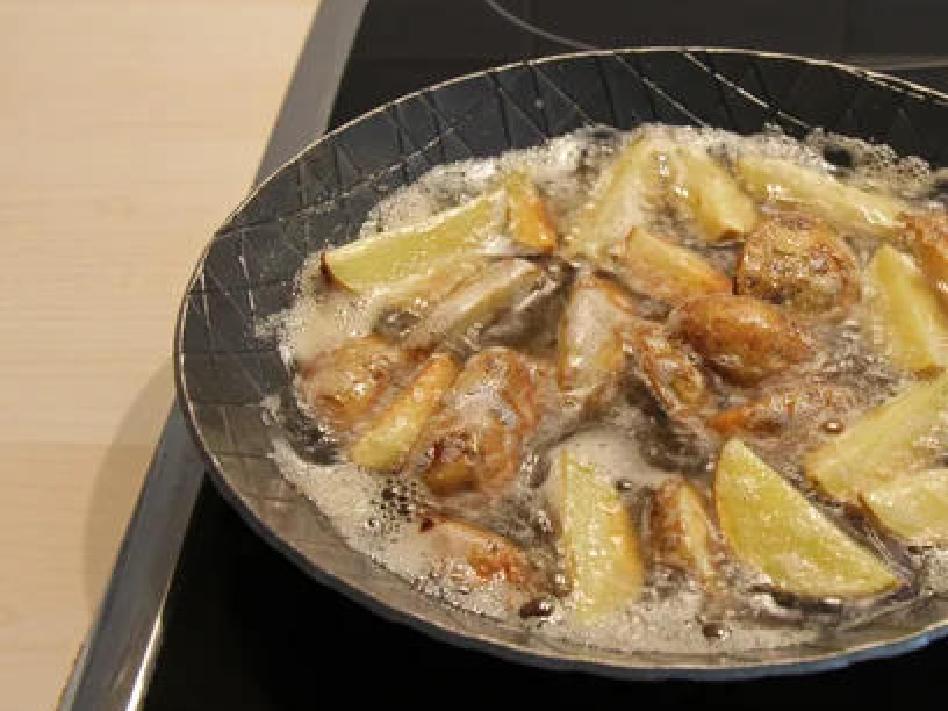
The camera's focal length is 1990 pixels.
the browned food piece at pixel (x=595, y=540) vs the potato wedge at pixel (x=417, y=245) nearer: The browned food piece.
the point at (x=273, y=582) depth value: 55.9 centimeters.
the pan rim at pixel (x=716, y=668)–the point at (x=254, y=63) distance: 38.6 centimeters.
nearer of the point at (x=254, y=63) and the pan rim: The pan rim.
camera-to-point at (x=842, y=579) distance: 52.8 centimeters.
